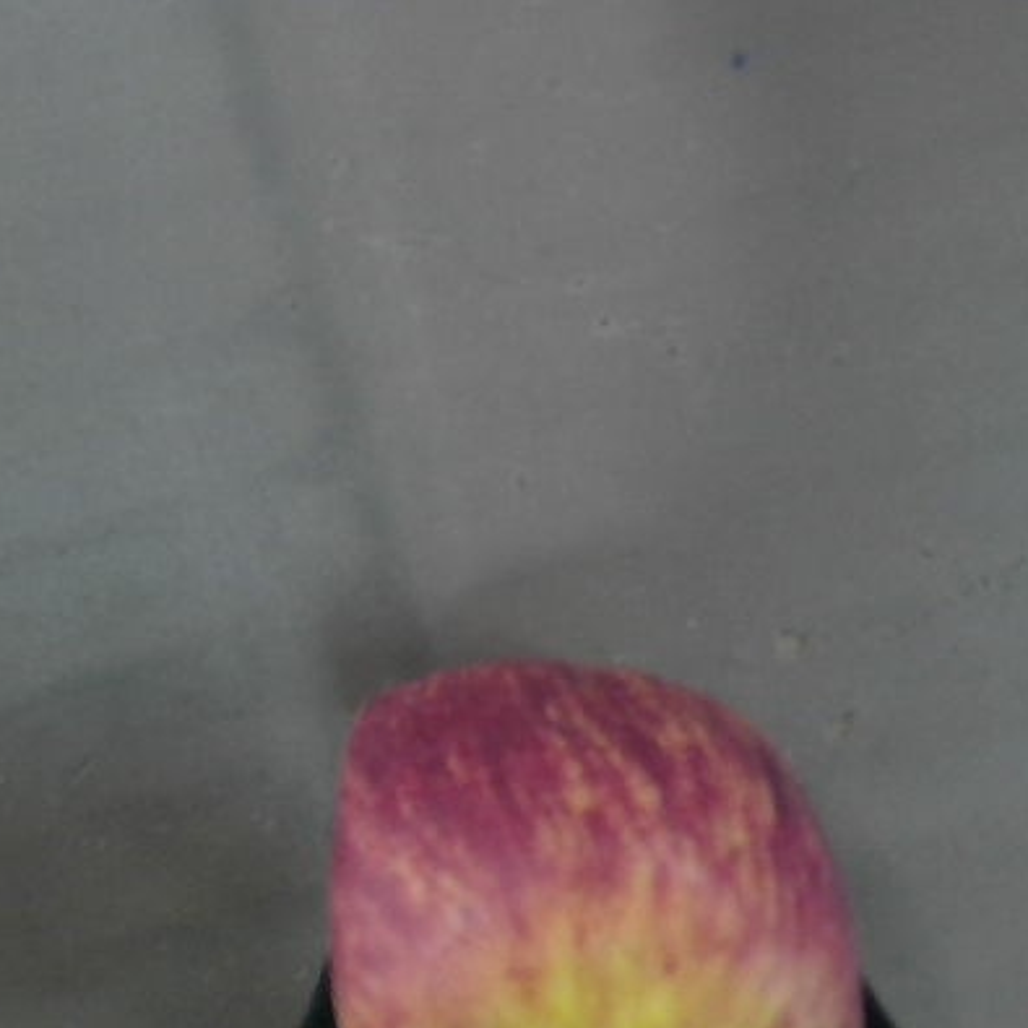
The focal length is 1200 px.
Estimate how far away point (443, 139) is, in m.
0.15
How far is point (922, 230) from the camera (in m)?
0.15
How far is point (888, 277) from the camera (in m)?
0.15
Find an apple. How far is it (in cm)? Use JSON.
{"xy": [599, 992], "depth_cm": 10.4}
